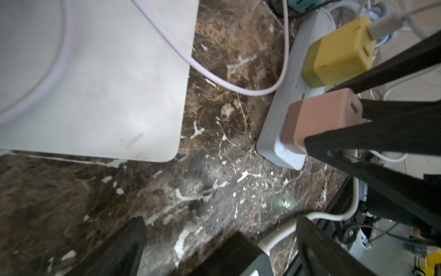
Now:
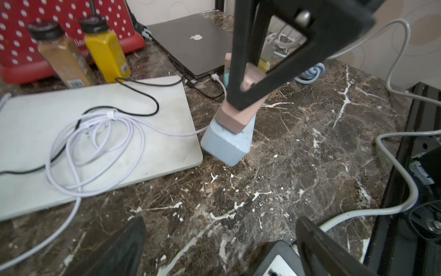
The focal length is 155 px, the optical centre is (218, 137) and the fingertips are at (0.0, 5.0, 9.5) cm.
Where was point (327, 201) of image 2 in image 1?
[299, 196]
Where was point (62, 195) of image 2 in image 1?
out of view
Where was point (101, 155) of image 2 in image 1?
out of view
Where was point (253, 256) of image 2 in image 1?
[215, 249]
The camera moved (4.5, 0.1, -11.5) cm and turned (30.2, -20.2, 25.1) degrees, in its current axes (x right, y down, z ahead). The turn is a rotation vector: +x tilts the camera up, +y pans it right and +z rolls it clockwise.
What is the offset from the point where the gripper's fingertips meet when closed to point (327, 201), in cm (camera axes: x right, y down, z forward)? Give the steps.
Match in image 1: (299, 196)
Lens distortion: small
With the camera's turn undone = (299, 196) rotated by (-30.2, 20.2, -25.1) degrees = (531, 278)
Parallax in x = 531 - 327 = 204 px
Pixels from centre = 531 - 218 = 313 px
Depth = (focal length · move right - pixels from centre · move ahead) / parallax = (155 · 4.5 - 313 · (-11.5)) / 204 = (697.5 - (-3599.5)) / 204 = 4297 / 204 = 21.1 cm
Right of the camera ≈ 14.9 cm
Down from the camera ≈ 8.2 cm
From the fingertips = (right, down, depth) - fingertips = (14.9, 8.2, 21.1) - (0.0, 5.0, 9.5) = (14.9, 3.2, 11.6) cm
Between the fingers? no
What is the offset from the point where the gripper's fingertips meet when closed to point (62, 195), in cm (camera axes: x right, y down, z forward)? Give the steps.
Match in image 1: out of view, so can't triangulate
Depth by eye ≈ 18.6 cm
Right of the camera ≈ -18.8 cm
Down from the camera ≈ 6.5 cm
From the fingertips = (right, down, depth) - fingertips = (-18.8, 6.5, 18.6) - (0.0, 5.0, 9.5) = (-18.8, 1.5, 9.1) cm
Between the fingers? no
